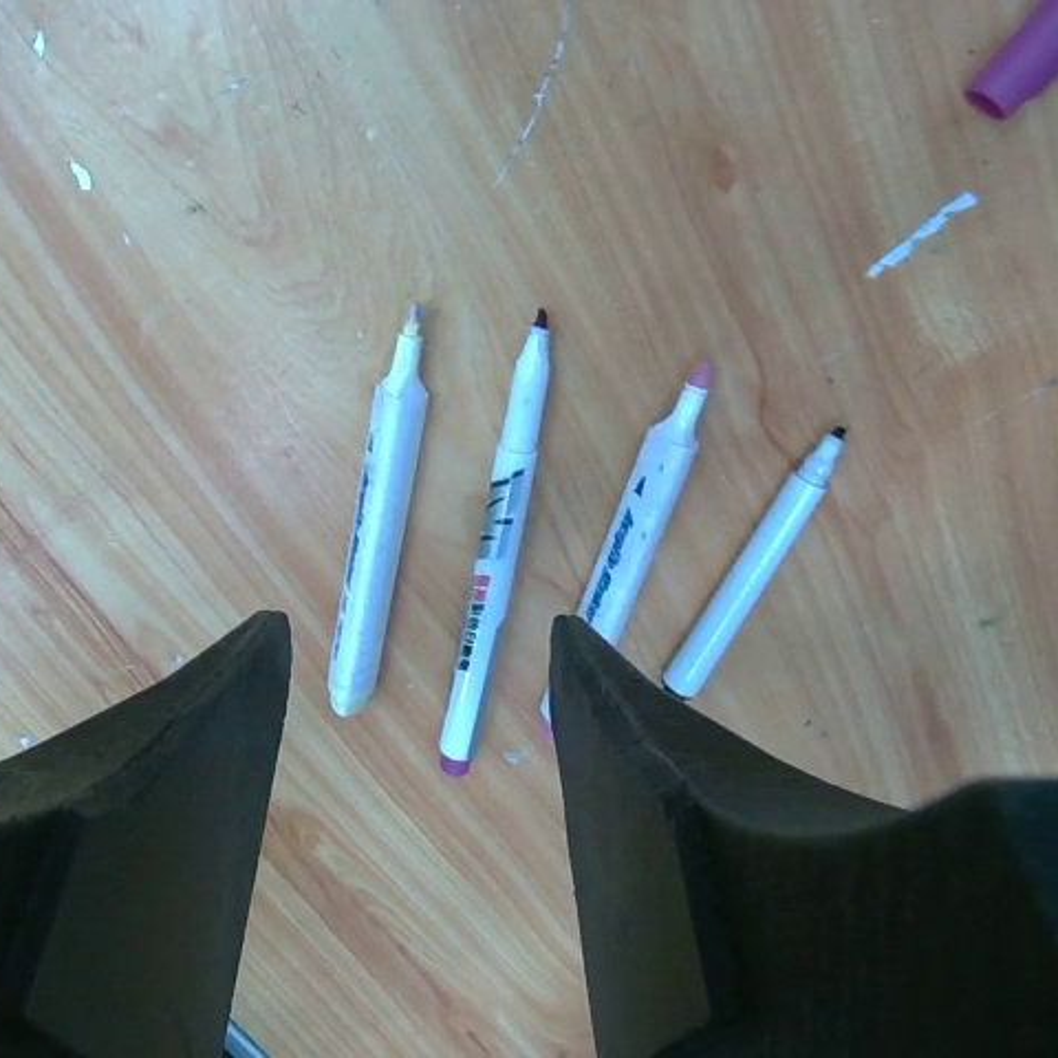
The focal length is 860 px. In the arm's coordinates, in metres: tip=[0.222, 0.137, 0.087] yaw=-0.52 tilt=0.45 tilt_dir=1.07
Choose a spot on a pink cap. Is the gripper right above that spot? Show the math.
Pink cap: at (1037, 56)
Going straight down, the gripper lands at: (431, 481)
Gap right in the image: about 0.120 m
Gap up in the image: about 0.095 m
Image right, in the arm's axes = (cos(yaw), sin(yaw)) = (cos(-0.52), sin(-0.52)) = (0.868, -0.497)
Image up, in the arm's axes = (-sin(yaw), cos(yaw)) = (0.497, 0.868)
Move = gap right * image right + gap up * image up = 0.120 * (0.868, -0.497) + 0.095 * (0.497, 0.868) = (0.151, 0.023) m
New position = tip + move = (0.222, 0.137) + (0.151, 0.023) = (0.373, 0.160) m
Distance to move = sqrt(0.151^2 + 0.023^2) = 0.153 m
Lined up (within 0.02 m)? 0.153 >= 0.02, so no
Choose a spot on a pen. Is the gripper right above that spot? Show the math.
Pen: at (512, 474)
Going straight down, the gripper lands at: (431, 481)
Gap right in the image: about 0.020 m
Gap up in the image: about 0.006 m
Image right, in the arm's axes = (cos(yaw), sin(yaw)) = (cos(-0.52), sin(-0.52)) = (0.868, -0.497)
Image up, in the arm's axes = (-sin(yaw), cos(yaw)) = (0.497, 0.868)
Move = gap right * image right + gap up * image up = 0.020 * (0.868, -0.497) + 0.006 * (0.497, 0.868) = (0.020, -0.005) m
New position = tip + move = (0.222, 0.137) + (0.020, -0.005) = (0.242, 0.132) m
Distance to move = sqrt(0.020^2 + (-0.005)^2) = 0.021 m
Lined up (within 0.02 m)? 0.021 >= 0.02, so no
